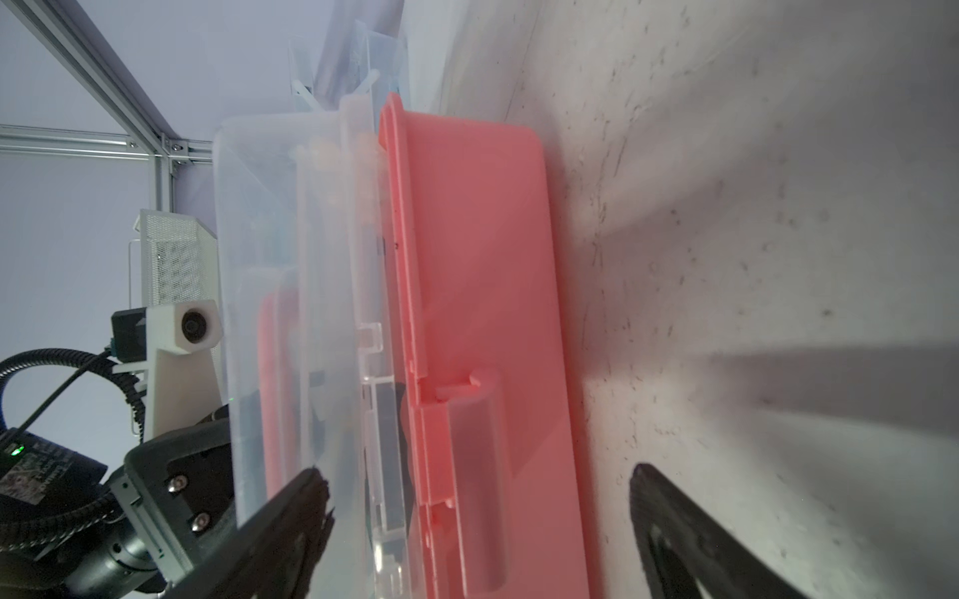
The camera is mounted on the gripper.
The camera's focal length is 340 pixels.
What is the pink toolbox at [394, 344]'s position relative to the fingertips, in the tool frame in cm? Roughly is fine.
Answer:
3 centimetres left, 1 centimetre up and 4 centimetres forward
